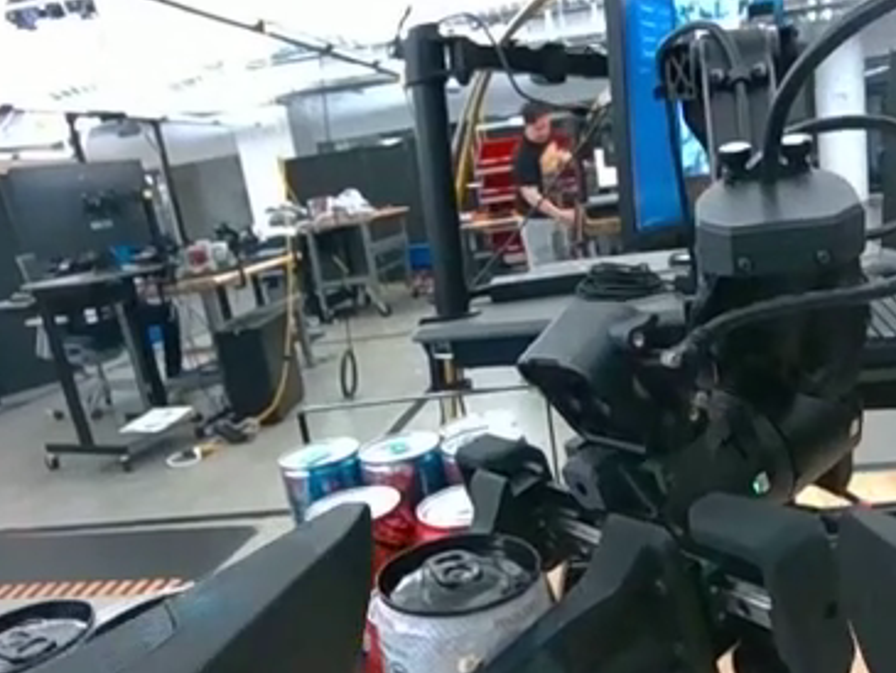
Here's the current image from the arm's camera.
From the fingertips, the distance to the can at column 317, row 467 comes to 42 cm.
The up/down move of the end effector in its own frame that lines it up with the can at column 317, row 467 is 16 cm down.
